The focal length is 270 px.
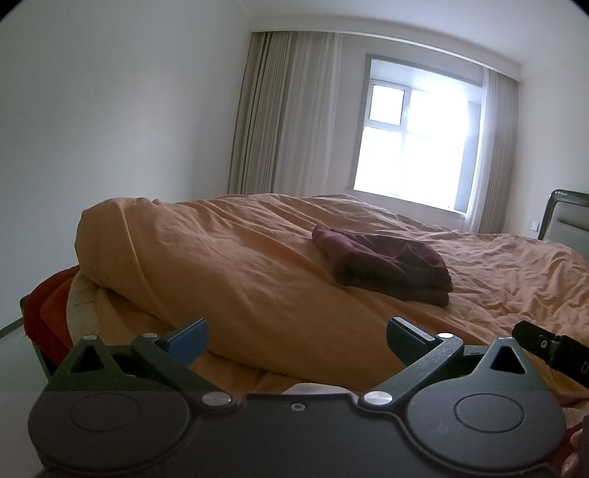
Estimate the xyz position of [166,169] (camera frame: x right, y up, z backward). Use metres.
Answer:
(-1.065, 0.694, -1.957)

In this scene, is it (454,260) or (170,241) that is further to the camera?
(454,260)

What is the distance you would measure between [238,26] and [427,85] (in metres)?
2.44

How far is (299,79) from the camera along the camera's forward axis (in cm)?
263.2

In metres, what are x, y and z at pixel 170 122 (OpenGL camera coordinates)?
(-1.016, 1.051, -1.827)

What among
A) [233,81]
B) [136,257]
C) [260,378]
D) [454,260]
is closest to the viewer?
[260,378]

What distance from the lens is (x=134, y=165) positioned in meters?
1.60

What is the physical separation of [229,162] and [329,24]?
78.70 inches

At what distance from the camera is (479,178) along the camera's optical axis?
2471 mm

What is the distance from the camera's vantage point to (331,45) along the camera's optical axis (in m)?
2.44

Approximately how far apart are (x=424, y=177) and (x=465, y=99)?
52.07 inches

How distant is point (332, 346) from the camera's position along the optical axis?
30.7 cm

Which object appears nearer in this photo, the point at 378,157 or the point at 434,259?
the point at 434,259

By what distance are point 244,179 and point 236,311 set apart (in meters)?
2.89

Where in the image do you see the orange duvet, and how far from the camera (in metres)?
(239, 265), 0.423 metres

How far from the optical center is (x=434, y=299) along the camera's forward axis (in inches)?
16.21

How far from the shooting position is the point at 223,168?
9.321 feet

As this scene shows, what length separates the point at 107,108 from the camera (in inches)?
47.00
